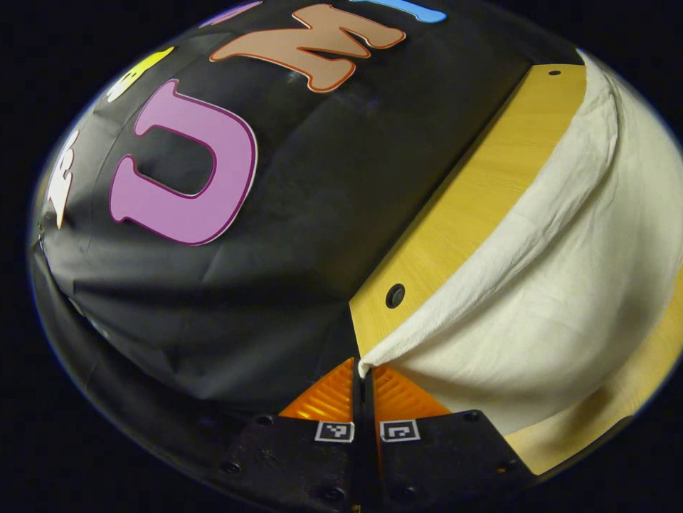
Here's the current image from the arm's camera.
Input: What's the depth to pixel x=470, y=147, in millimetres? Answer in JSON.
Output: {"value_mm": 425}
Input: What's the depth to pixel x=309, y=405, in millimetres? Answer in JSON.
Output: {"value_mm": 79}
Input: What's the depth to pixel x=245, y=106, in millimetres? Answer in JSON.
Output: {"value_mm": 277}
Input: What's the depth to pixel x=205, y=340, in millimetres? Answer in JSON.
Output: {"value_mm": 432}
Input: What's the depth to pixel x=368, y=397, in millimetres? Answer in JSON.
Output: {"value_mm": 84}
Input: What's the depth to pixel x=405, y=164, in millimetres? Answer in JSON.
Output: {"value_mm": 401}
